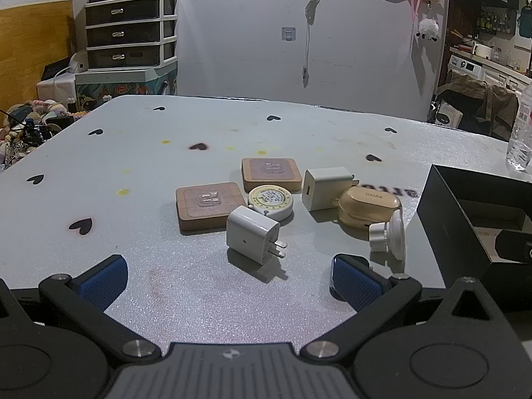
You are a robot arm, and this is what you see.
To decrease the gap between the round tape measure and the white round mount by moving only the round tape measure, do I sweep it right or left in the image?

right

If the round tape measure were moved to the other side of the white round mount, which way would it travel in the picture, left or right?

right

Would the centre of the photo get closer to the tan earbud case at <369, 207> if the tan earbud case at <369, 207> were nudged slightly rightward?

no

